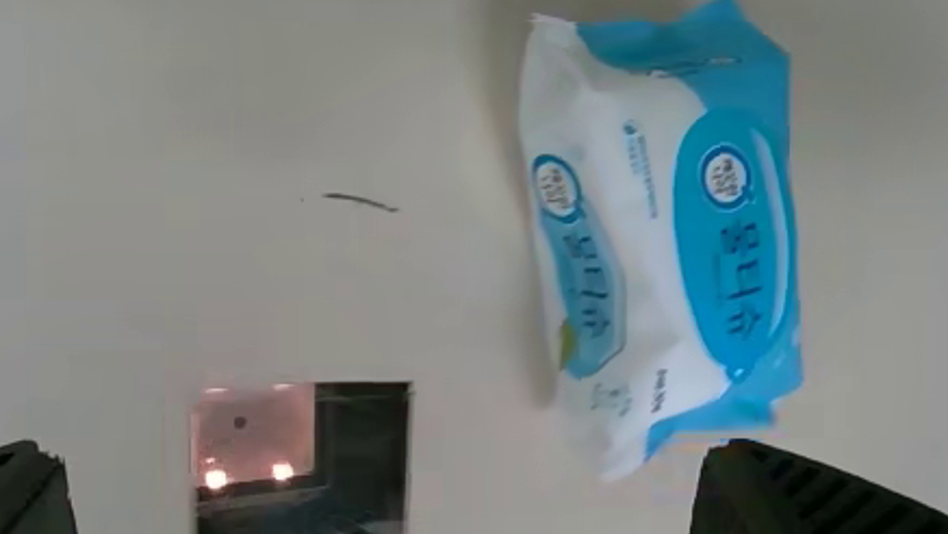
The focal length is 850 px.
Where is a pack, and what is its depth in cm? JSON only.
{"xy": [671, 242], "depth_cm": 24.4}
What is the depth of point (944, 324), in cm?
40.4
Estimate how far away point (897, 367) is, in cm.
39.3
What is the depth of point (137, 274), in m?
0.227
